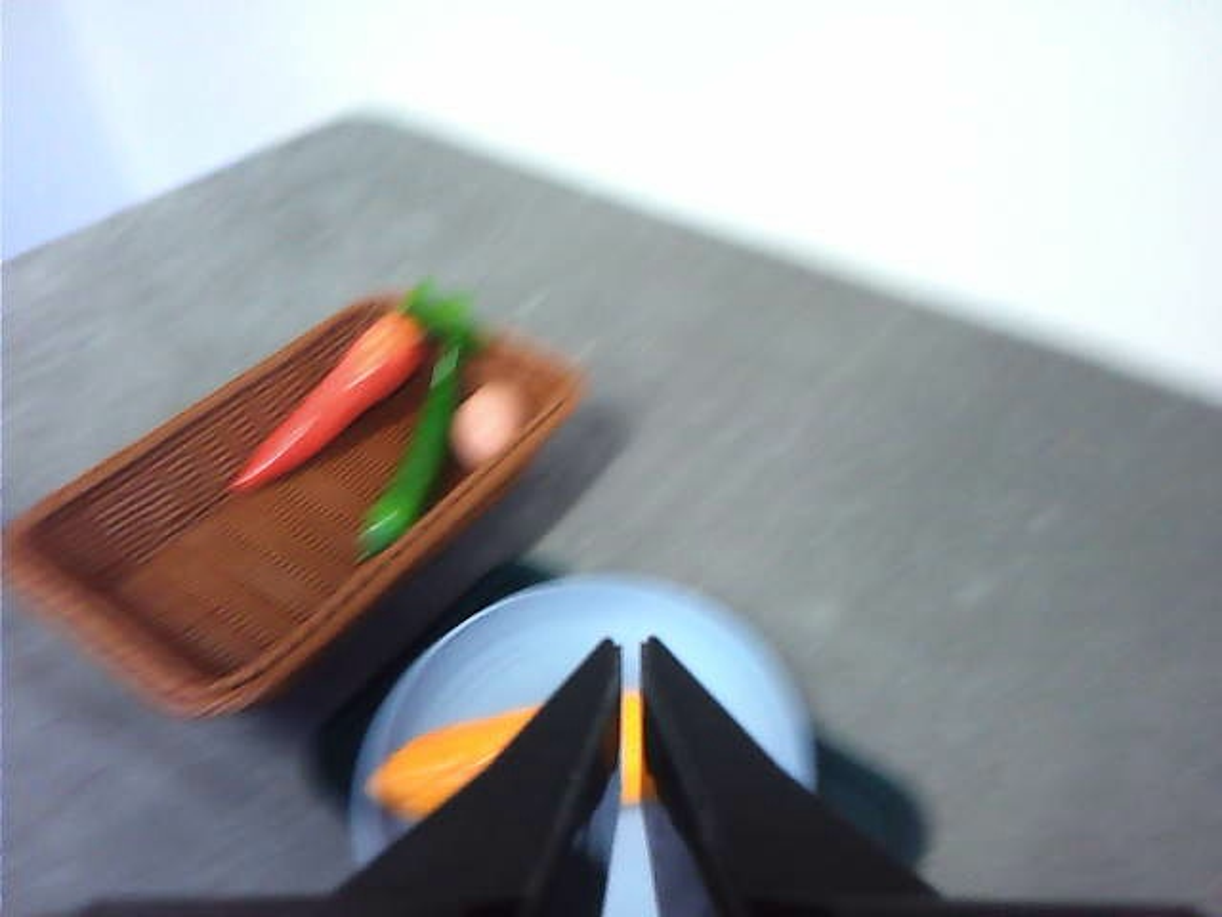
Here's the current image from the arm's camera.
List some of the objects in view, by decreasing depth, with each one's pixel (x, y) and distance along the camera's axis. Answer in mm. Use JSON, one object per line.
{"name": "red chili pepper", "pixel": [390, 350], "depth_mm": 570}
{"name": "brown egg", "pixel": [495, 413], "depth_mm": 539}
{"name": "green chili pepper", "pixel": [419, 470], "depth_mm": 517}
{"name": "brown tray", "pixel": [203, 598], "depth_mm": 487}
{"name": "light blue plate", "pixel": [514, 652], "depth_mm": 456}
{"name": "dark green mat", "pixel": [875, 803], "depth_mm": 404}
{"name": "orange carrot", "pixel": [432, 767], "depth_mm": 376}

